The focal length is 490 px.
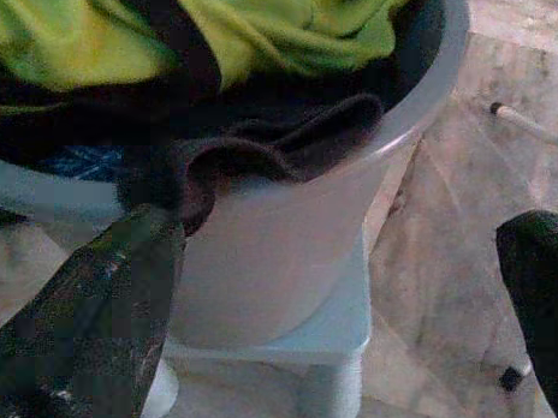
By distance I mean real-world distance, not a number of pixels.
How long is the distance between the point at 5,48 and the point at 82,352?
0.141 metres

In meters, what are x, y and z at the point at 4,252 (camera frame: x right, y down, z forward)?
(-0.456, 0.073, 0.834)

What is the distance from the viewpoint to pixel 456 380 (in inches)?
28.07

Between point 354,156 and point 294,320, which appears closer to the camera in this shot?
point 354,156

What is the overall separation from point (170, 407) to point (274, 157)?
625 mm

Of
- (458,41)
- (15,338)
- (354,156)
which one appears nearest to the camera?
(15,338)

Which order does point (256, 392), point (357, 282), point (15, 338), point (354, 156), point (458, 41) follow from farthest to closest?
point (256, 392) → point (357, 282) → point (458, 41) → point (354, 156) → point (15, 338)

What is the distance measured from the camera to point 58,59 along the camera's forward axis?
16.8cm

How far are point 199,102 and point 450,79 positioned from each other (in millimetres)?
116

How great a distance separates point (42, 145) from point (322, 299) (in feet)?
0.995

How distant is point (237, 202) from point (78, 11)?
0.086 meters

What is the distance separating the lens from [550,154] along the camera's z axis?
3.108 ft

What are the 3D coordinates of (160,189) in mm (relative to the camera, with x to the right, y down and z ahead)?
(-34, -6, 142)

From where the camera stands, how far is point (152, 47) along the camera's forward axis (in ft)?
0.654

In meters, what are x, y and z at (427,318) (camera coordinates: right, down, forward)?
(0.236, 0.175, 0.766)

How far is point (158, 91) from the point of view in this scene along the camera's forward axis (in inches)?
8.56

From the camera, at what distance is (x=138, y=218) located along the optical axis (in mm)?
90

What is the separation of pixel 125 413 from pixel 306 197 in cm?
11.3

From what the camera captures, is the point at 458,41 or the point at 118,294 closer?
the point at 118,294

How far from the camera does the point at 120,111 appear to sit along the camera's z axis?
212 mm

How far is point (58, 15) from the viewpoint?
0.553ft

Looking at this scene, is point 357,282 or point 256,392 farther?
point 256,392

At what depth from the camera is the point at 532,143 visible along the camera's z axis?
961mm
